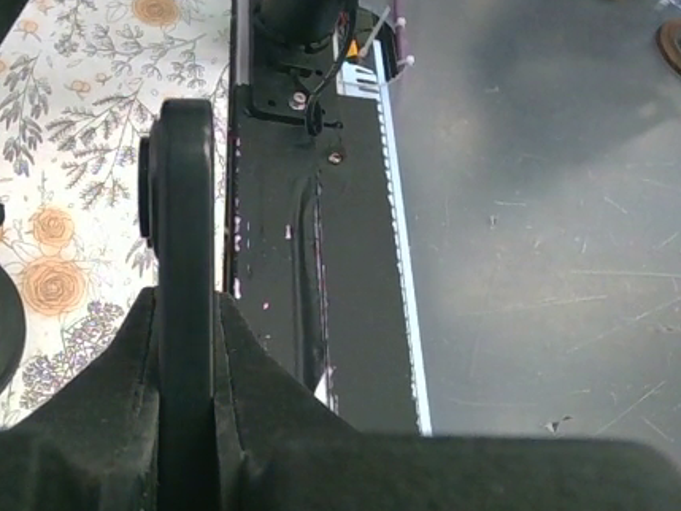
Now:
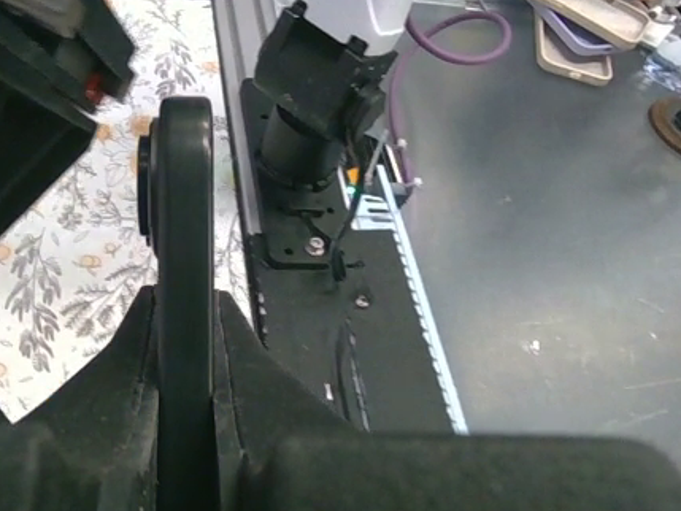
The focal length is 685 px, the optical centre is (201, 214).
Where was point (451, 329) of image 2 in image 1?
[416, 196]
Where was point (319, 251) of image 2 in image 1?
[301, 106]
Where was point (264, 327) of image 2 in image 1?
[237, 168]
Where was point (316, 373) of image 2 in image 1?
[279, 217]
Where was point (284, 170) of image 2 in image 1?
[280, 28]
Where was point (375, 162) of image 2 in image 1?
[372, 38]
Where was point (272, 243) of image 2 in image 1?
[257, 94]
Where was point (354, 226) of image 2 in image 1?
[339, 89]
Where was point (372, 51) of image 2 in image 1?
out of view
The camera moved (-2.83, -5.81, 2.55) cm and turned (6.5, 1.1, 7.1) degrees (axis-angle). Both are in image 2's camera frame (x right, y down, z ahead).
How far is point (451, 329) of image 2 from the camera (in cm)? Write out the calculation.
Match in image 1: (416, 196)
Lens distortion: small
With the camera's turn undone = (416, 196) rotated by (-6.5, -1.1, -7.1) degrees = (403, 248)
Shift in y = 248 - 329 = -81 px
Pixels from centre = 248 - 214 = 34 px
Depth = (focal length · move down - pixels from centre · move ahead) / shift = (685 · (-5.81) - 34 · 2.55) / (-81) = (-3979.85 - 86.7) / (-81) = -4066.55 / (-81) = 50.2 cm
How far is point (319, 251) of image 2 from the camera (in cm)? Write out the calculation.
Match in image 1: (301, 106)
Lens distortion: small
With the camera's turn undone = (301, 106) rotated by (-6.5, -1.1, -7.1) degrees = (277, 174)
Shift in y = 174 - 251 = -77 px
Pixels from centre = 174 - 214 = -40 px
Depth = (focal length · move down - pixels from centre · move ahead) / shift = (685 · (-5.81) - (-40) · 2.55) / (-77) = (-3979.85 - (-102)) / (-77) = -3877.85 / (-77) = 50.4 cm
